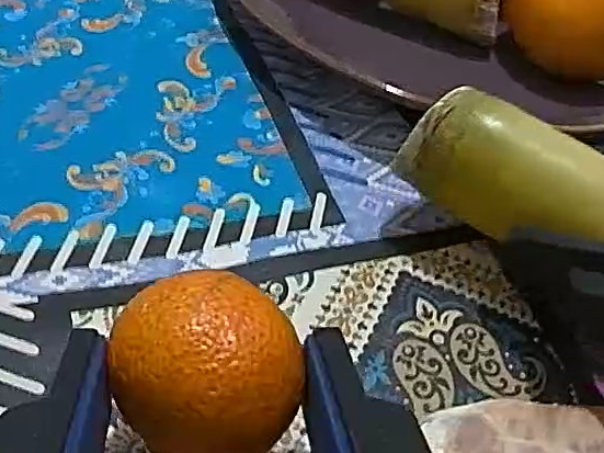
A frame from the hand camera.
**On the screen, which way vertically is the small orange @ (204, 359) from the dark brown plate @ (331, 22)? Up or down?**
down

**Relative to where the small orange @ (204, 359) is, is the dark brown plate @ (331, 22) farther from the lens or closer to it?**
farther

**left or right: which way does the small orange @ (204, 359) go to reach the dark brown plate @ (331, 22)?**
right

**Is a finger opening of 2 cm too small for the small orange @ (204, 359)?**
Yes

